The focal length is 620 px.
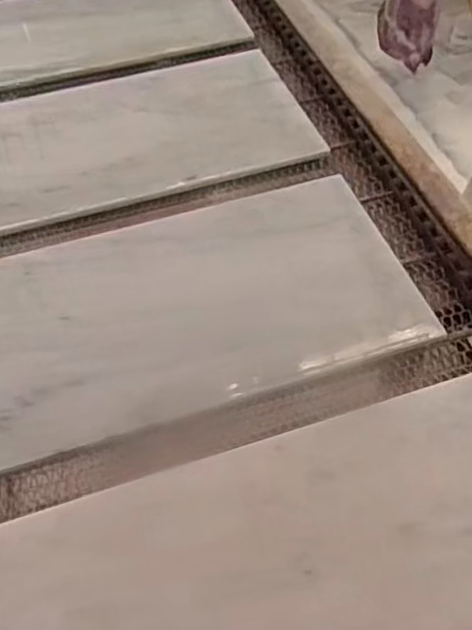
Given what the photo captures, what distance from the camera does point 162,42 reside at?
114.4cm

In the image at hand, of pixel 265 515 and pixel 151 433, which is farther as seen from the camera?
pixel 151 433

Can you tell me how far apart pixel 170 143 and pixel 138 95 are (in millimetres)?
118

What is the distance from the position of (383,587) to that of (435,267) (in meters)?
0.418

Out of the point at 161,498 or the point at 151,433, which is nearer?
the point at 161,498

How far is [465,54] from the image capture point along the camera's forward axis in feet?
7.585

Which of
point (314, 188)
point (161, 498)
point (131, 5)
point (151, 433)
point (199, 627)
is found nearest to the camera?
point (199, 627)

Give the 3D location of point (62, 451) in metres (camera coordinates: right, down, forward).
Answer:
(-0.181, 0.143, 0.642)

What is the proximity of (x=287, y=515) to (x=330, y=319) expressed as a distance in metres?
0.257

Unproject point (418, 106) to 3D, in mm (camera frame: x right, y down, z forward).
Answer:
(622, -696, 2227)

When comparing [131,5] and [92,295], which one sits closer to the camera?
[92,295]

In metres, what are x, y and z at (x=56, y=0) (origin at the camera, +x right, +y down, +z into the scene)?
(-0.324, -0.560, 1.230)

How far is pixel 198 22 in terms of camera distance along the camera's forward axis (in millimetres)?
1170

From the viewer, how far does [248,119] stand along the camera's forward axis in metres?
0.967

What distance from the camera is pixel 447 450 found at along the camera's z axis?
62.8 cm

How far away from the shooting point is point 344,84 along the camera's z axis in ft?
3.475

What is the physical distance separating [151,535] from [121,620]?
76 millimetres

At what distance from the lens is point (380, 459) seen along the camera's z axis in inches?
24.36

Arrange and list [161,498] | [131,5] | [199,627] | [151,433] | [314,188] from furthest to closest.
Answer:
[131,5] → [314,188] → [151,433] → [161,498] → [199,627]

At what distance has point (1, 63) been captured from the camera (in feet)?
3.613

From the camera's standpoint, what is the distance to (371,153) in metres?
0.935

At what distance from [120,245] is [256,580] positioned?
46.4 centimetres

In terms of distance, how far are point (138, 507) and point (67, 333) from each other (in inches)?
10.05
